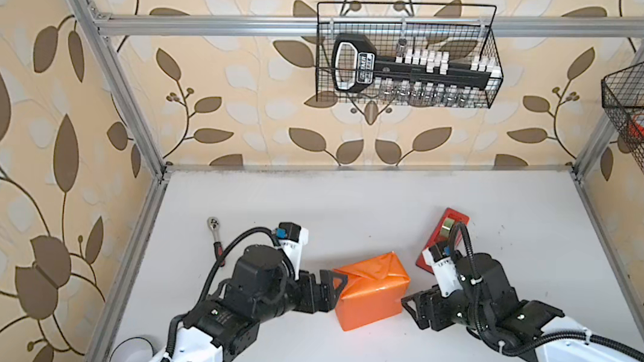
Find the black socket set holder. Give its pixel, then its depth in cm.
(355, 63), 85.2 cm
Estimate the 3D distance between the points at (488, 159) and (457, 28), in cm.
42.2
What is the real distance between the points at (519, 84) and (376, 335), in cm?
67.5
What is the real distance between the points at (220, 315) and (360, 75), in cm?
53.3
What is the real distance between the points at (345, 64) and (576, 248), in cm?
70.0
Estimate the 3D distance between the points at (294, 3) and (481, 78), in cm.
40.7
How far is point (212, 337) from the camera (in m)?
0.563
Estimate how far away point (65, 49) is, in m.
0.888
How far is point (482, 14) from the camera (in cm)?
91.9
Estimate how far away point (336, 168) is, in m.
1.265
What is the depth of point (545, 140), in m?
1.194
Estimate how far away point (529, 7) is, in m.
0.915
